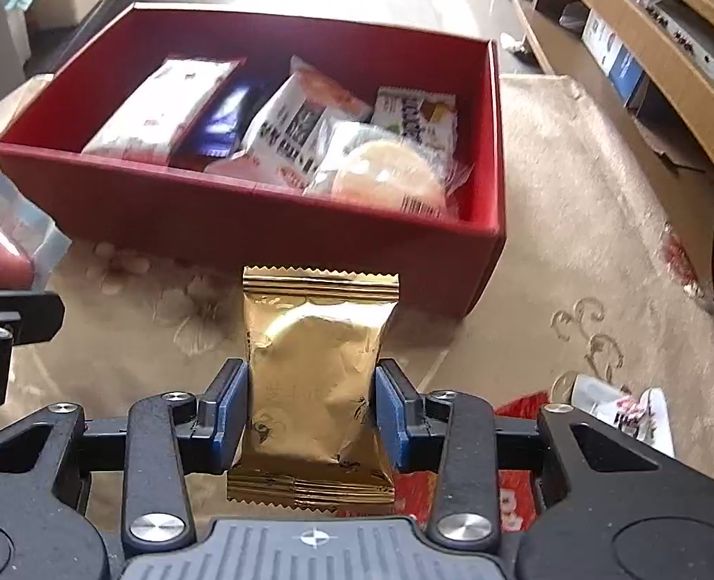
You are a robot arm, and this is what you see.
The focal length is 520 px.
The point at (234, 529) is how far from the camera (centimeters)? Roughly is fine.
6 centimeters.
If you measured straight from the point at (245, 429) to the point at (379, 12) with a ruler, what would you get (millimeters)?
~1158 millimeters
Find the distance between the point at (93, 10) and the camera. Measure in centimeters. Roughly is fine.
That's 76 centimeters.
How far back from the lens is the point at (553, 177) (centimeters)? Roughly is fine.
Maybe 34 centimeters.
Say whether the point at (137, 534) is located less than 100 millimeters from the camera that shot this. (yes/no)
yes
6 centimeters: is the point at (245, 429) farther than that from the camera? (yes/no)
yes
